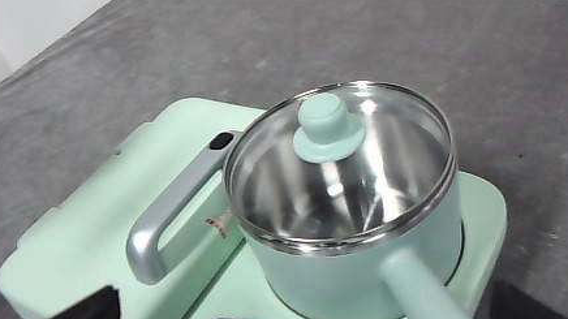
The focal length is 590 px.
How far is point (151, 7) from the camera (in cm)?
100.0
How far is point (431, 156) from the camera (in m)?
0.381
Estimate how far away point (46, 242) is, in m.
0.481
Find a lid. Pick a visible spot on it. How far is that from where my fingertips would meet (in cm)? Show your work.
Where the fingertips would meet: at (309, 303), depth ≈ 12.3 cm
Lid: at (335, 156), depth ≈ 36.4 cm
Forward = object depth - fingertip depth = 36.4 - 12.3 = 24.1 cm
Right of the fingertips ≈ 1.8 cm
Down from the fingertips ≈ -3.3 cm
Straight-line distance = √(forward² + right² + down²) = √(24.1² + 1.8² + (-3.3)²) = 24.4 cm
